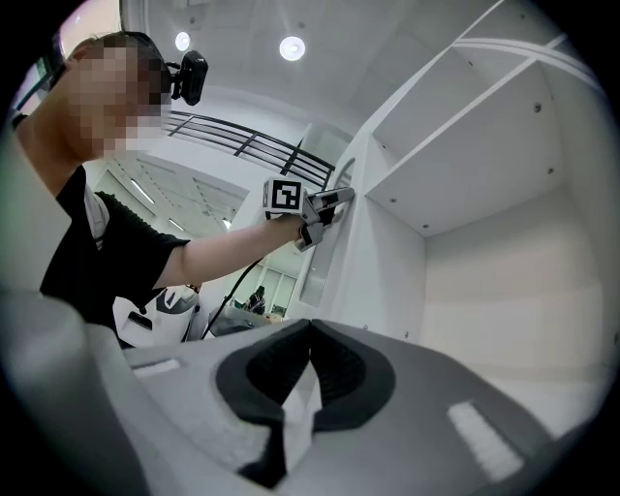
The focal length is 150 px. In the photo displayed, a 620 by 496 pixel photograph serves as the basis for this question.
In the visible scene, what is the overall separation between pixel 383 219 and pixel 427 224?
0.444 ft

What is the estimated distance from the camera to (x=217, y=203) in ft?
9.540

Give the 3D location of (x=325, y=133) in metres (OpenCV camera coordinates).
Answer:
(0.368, -2.894, 3.173)

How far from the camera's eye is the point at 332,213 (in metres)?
0.360

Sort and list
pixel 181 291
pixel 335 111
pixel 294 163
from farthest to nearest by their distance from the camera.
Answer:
pixel 335 111 → pixel 294 163 → pixel 181 291

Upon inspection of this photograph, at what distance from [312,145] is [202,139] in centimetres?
260.0

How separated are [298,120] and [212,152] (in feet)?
8.233

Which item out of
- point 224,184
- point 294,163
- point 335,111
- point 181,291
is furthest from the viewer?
point 335,111

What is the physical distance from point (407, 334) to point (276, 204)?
393mm

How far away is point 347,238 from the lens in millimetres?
285

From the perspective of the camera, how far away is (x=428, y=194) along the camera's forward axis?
0.242m

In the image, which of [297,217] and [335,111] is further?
[335,111]

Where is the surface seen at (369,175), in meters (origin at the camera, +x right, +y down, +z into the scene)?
(0.153, -0.183, 0.342)

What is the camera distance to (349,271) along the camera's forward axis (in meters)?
0.251

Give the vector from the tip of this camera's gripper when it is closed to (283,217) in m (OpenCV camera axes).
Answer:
(-0.050, -0.114, 0.192)

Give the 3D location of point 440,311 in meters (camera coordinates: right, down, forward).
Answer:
(0.296, 0.149, 0.252)

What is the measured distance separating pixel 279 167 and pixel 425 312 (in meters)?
2.681

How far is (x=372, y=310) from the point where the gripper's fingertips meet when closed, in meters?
0.198

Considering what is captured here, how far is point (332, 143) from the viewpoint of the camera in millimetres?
3302

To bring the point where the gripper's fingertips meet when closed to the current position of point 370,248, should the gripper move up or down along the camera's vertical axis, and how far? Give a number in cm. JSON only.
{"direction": "up", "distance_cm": 4.9}

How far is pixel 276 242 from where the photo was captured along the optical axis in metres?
0.305

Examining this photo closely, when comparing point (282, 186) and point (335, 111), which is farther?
point (335, 111)

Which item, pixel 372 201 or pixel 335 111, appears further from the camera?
pixel 335 111

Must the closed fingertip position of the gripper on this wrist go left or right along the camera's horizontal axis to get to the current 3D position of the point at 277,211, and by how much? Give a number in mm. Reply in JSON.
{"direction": "left", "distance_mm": 54}

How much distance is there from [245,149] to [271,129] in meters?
1.167

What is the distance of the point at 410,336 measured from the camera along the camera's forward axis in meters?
0.266

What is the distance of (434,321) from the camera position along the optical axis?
0.846 feet
